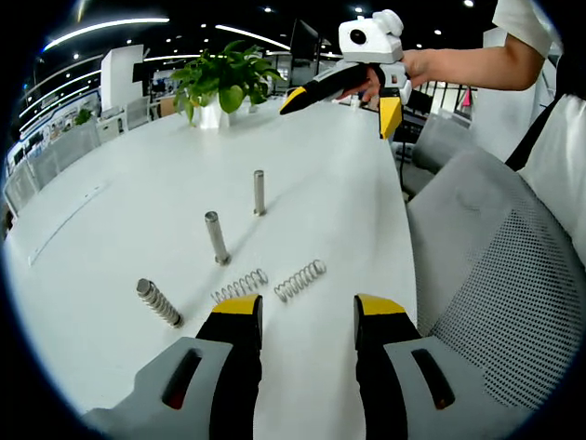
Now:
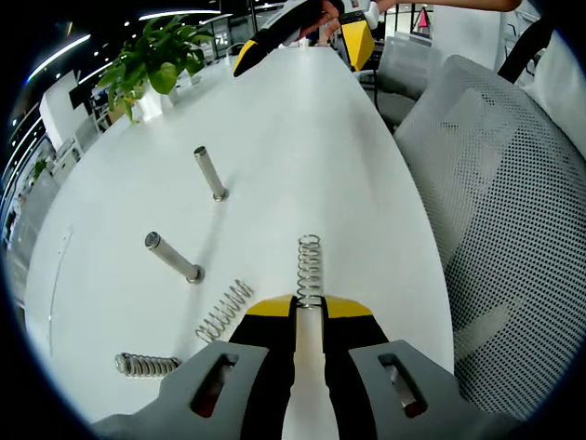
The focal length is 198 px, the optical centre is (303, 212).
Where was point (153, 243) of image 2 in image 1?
[211, 218]
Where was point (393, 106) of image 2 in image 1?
[419, 181]
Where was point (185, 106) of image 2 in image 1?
[239, 130]
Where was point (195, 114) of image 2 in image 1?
[249, 140]
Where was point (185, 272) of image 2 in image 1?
[218, 251]
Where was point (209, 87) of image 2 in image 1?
[264, 121]
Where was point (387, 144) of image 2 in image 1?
[397, 212]
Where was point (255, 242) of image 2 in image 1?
[277, 252]
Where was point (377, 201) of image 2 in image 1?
[376, 250]
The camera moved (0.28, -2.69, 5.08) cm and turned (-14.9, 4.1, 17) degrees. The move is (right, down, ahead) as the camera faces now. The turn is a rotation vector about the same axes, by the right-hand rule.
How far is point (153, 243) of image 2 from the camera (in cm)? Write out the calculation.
In image 1: (211, 218)
Lens distortion: too large to triangulate
Depth: about 9.0 cm
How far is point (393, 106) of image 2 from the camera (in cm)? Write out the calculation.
In image 1: (419, 181)
Lens distortion: too large to triangulate
Depth: about 105.9 cm
